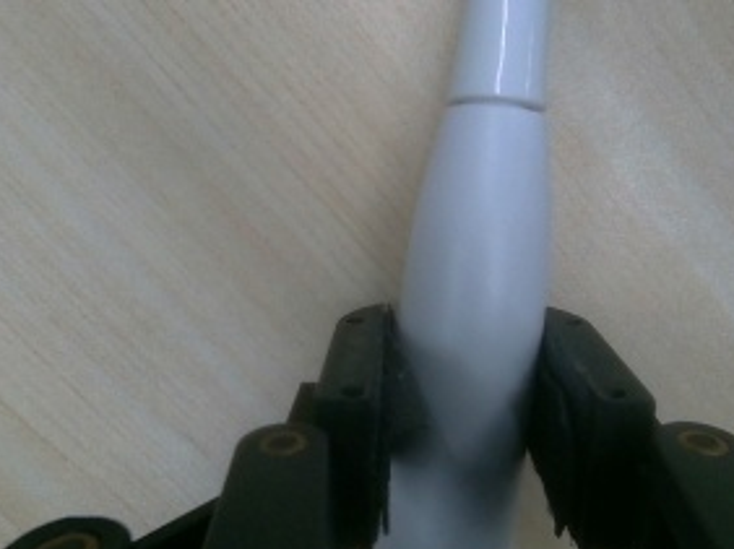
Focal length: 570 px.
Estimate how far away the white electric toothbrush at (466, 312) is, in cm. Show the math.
Actual span ≈ 2.2 cm
Edges: (400, 306), (542, 320)
Span in the image = √((542 − 400)² + (320 − 306)²) = 143 px
Depth = focal length × actual span / span in the image = 570 × 2.2 / 143 = 8.8 cm
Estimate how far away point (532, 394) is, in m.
0.089
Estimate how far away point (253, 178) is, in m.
0.106
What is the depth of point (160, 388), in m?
0.115
